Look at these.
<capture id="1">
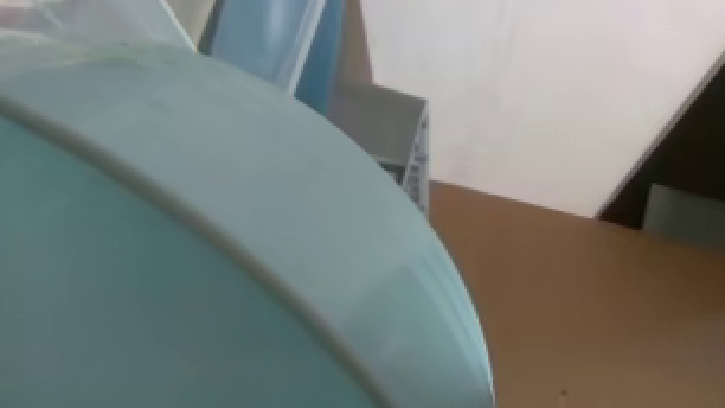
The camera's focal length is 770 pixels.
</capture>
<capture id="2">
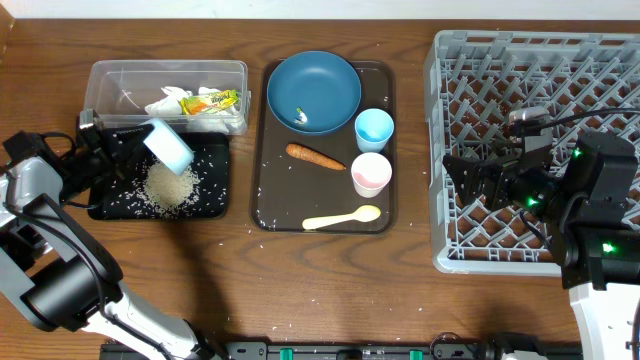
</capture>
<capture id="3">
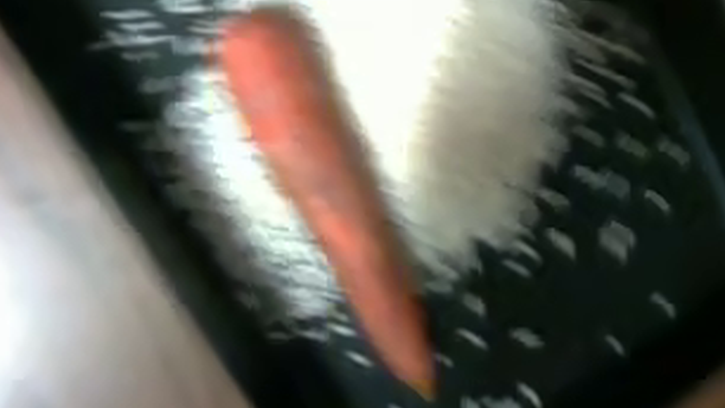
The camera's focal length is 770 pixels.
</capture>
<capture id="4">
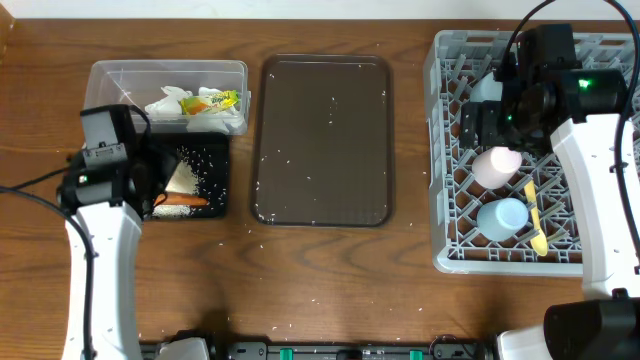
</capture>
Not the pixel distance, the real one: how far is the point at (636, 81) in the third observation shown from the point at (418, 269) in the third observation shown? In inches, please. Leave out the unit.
4.0
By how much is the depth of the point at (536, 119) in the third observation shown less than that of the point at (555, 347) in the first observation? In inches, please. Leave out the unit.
37.0
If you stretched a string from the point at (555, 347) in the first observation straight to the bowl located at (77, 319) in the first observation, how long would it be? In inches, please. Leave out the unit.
45.0
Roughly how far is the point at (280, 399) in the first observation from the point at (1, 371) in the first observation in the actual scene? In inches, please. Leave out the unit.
1.9
